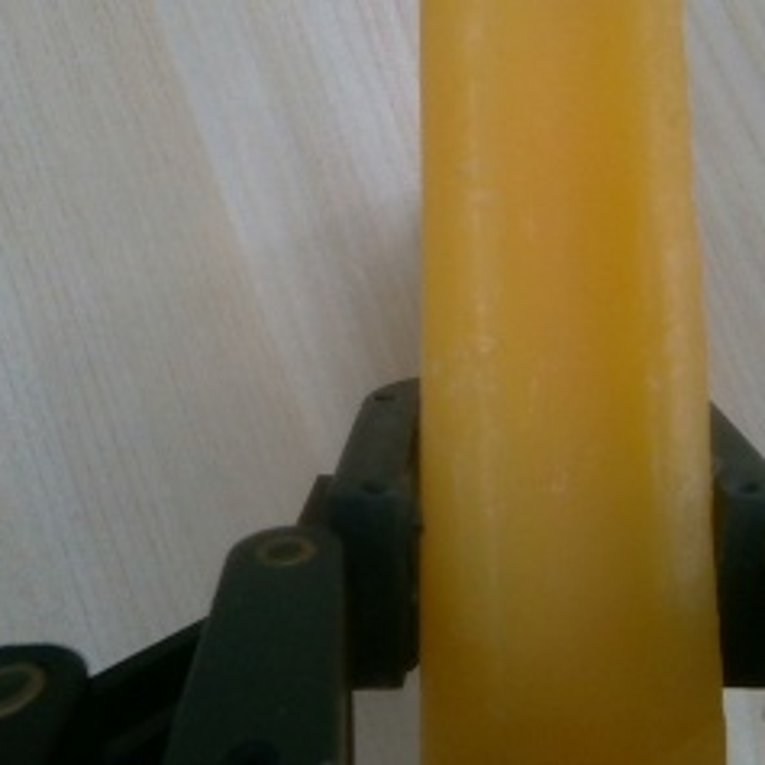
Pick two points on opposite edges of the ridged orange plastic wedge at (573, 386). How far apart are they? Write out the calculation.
Actual size ≈ 3.0 cm
Endpoints: (423, 388), (704, 385)
Apparent size = √((704 - 423)² + (388 - 385)²) = 281 px
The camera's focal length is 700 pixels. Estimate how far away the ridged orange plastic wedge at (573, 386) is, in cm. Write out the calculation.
Distance from the camera = focal length · actual size / apparent size = 700 · 3.0 / 281 = 7.5 cm
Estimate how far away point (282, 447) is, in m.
0.142
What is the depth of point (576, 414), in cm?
7.3
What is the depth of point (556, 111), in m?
0.076
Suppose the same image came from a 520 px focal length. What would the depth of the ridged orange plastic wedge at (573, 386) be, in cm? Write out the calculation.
Distance from the camera = focal length · actual size / apparent size = 520 · 3.0 / 281 = 5.6 cm
